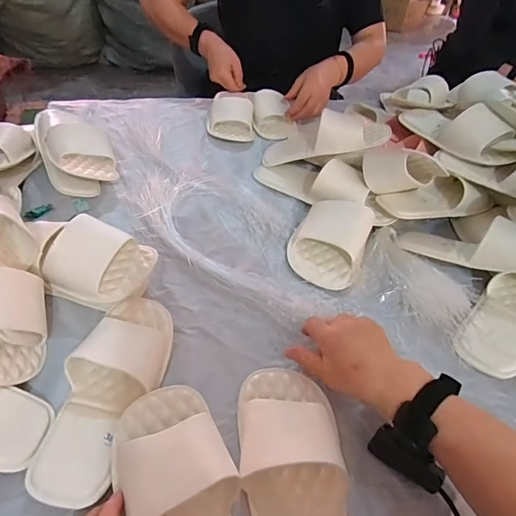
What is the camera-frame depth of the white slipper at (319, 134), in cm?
73.7
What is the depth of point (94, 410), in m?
0.41
